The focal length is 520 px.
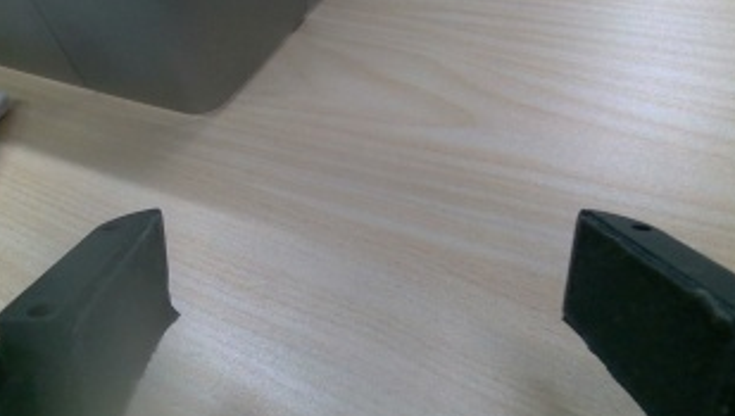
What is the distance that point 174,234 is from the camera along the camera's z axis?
0.469 feet

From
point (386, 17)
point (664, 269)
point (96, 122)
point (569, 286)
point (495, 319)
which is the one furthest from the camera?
point (386, 17)

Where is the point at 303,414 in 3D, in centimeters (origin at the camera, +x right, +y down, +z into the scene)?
(-1.4, 4.5, 11.2)

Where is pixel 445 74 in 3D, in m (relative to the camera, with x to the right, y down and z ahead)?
(0.027, -0.047, 0.184)

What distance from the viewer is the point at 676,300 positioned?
0.070m

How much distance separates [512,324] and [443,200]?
39mm

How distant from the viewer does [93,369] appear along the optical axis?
0.065 m

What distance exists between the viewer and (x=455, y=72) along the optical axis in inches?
7.26

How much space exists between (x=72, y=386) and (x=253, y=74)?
0.144 m

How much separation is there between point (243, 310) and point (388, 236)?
42mm

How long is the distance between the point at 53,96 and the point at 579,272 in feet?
0.612

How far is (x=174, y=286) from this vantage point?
0.432 ft

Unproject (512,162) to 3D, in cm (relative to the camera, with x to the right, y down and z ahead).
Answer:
(4.2, -1.3, 15.5)

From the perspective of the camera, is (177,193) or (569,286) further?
(177,193)

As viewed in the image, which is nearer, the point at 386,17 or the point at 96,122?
the point at 96,122

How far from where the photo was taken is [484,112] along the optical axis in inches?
6.73

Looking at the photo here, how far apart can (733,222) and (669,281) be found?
86 mm

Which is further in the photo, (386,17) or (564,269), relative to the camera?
(386,17)

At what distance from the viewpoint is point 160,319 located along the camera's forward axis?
0.301ft

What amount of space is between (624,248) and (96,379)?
7.7cm

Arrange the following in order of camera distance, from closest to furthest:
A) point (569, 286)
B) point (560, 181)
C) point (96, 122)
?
point (569, 286) → point (560, 181) → point (96, 122)

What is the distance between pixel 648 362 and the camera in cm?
7.6

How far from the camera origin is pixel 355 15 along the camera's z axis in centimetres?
21.1
